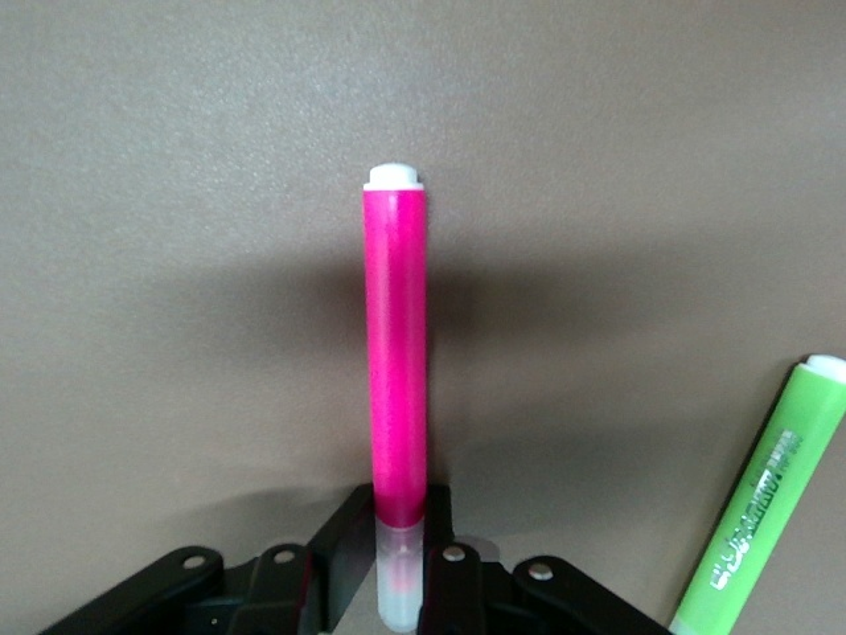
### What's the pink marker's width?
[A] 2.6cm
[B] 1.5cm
[B]

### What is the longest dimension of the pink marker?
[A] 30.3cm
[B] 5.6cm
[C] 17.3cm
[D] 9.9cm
[D]

